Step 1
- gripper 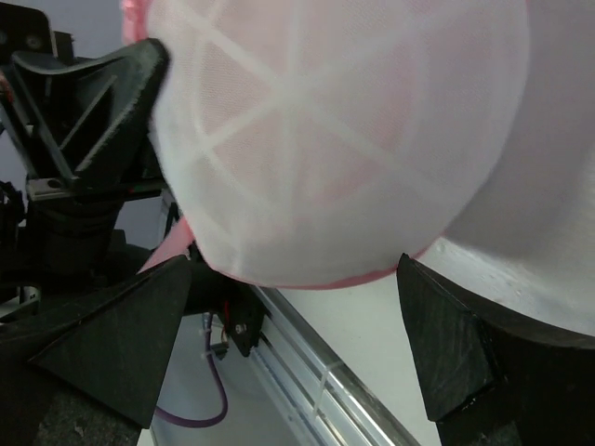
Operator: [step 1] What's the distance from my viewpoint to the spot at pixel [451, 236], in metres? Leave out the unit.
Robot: 0.204
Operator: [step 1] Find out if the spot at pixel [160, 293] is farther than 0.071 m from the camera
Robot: yes
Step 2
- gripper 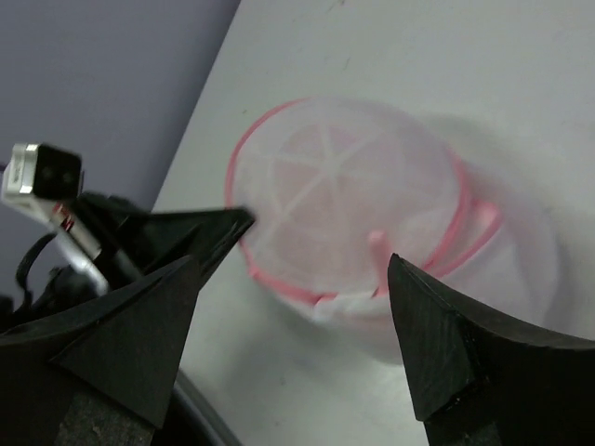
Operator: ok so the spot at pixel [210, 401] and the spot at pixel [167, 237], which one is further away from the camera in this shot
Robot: spot at pixel [210, 401]
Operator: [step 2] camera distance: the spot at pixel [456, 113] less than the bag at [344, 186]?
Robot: no
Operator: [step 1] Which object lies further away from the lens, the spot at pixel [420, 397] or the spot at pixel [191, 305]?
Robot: spot at pixel [191, 305]
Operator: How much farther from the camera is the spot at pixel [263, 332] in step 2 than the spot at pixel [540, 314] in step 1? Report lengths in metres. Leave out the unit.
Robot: 0.228
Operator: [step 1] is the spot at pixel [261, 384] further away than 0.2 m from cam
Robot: yes
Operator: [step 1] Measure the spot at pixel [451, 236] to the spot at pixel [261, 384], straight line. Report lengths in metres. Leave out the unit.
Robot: 0.279
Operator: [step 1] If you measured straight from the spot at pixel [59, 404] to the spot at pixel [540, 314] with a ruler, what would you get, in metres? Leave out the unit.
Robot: 0.185
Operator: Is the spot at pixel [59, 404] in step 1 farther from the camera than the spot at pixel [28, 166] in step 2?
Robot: no
